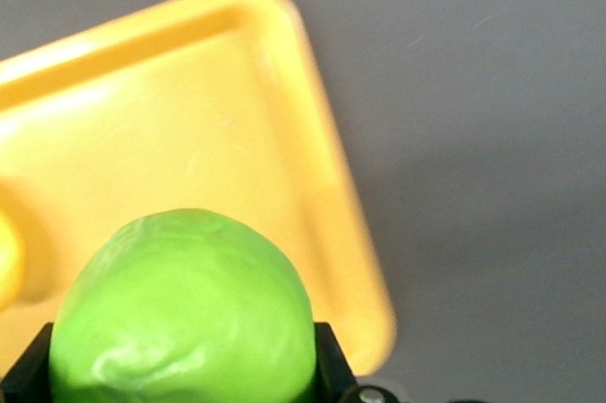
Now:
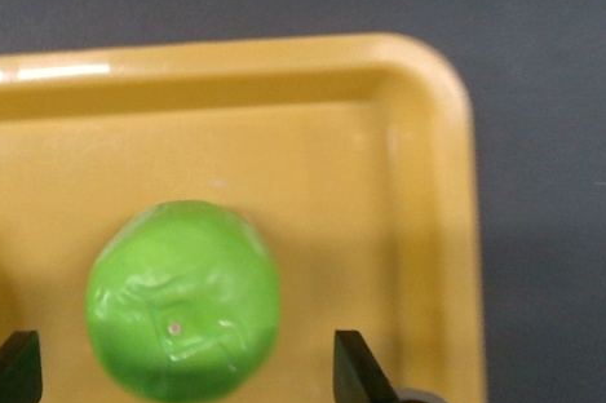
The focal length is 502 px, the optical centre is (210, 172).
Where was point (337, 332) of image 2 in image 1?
on the gripper
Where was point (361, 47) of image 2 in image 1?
out of view
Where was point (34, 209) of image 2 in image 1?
[38, 164]
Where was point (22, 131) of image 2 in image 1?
[14, 114]
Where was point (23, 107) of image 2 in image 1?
[10, 98]
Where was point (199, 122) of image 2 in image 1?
[130, 75]
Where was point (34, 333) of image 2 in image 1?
on the gripper
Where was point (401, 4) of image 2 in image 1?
out of view
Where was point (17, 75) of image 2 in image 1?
out of view
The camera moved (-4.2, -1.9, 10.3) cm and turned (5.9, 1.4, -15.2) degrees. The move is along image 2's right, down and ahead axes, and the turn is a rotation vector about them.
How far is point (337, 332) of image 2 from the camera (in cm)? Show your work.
Same point in image 1: it moves with the camera, so can't triangulate
Estimated depth ≈ 14.5 cm
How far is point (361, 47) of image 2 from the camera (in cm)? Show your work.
Same point in image 1: out of view, so can't triangulate
Estimated depth ≈ 20.1 cm
